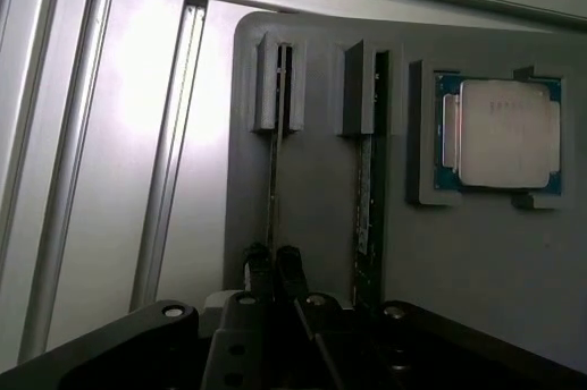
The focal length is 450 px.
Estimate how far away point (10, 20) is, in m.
0.185
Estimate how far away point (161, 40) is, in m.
0.191
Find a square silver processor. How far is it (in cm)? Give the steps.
Location: (500, 124)
Endpoints: (500, 81), (500, 187)
Span in pixels = 187 - 81 = 106 px
True span ≈ 4.3 cm
Distance = focal length * true span / span in pixels = 450 * 4.3 / 106 = 18.3 cm
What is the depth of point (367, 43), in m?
0.174
